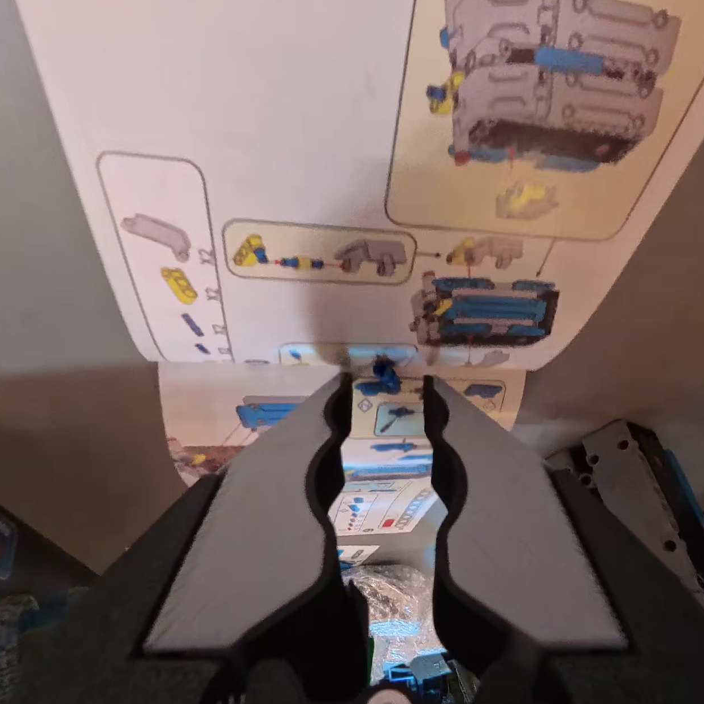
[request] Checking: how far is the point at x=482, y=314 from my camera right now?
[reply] Roughly 13.1 cm from the viewpoint.
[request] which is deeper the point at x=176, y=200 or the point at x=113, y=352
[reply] I'd go with the point at x=113, y=352.
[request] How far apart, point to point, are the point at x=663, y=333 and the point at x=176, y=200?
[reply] 16.2 cm or so.
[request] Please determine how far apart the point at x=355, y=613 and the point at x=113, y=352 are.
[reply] They're about 25.9 cm apart.
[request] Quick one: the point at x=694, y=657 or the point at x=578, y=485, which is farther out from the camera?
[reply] the point at x=578, y=485
